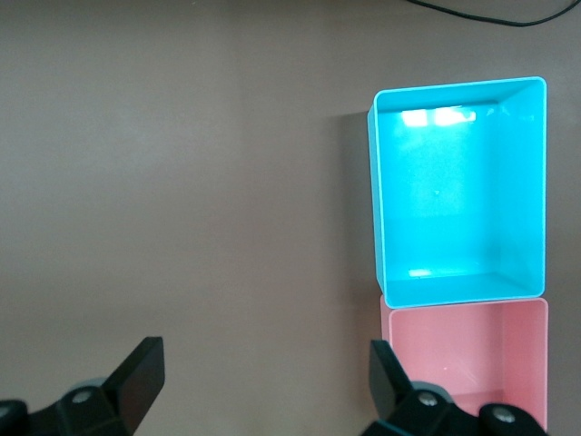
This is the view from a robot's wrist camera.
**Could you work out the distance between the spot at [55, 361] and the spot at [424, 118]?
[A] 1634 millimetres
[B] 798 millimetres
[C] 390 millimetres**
B

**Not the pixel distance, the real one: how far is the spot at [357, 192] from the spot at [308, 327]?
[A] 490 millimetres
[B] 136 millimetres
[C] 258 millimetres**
C

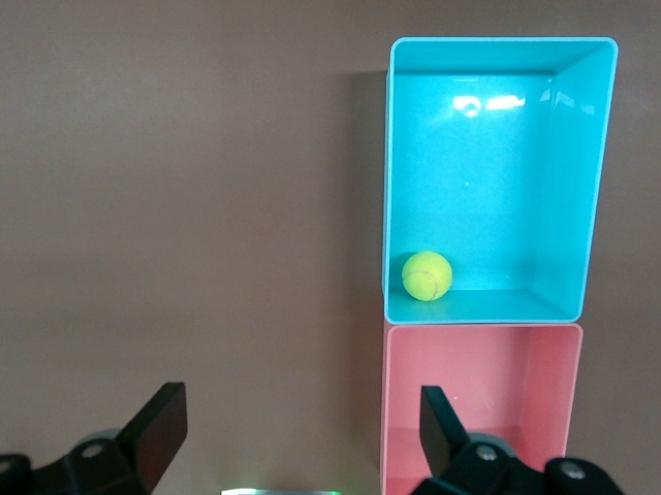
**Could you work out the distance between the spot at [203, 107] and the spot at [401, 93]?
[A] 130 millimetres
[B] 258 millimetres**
B

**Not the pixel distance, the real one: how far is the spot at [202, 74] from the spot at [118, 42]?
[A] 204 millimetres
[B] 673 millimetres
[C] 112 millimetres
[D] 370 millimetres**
C

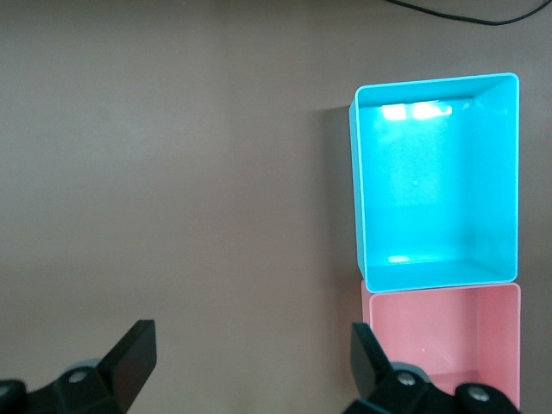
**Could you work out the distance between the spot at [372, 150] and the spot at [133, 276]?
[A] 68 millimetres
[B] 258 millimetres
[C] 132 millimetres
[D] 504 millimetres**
D

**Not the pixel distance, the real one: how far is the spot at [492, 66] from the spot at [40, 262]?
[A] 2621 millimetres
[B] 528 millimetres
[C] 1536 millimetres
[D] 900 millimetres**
D

